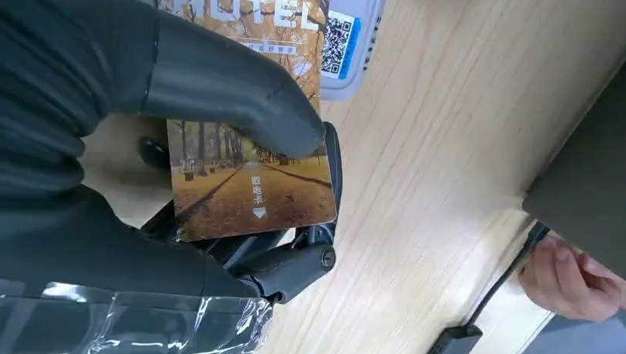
Estimate the camera's range to the spot at pixel 536,321. Give it in centimeters. Leave out the unit. 39.8
So how far away from us is the spot at pixel 569,173 in this picture in centimeters? Leave out the unit. 23.8
how far between the spot at pixel 536,321 and the spot at pixel 569,173
Give it in centimeters. Leave out the unit. 25.3
Ranking the spot at pixel 412,323 and the spot at pixel 587,181 by distance from the camera, which comes out farther? spot at pixel 412,323
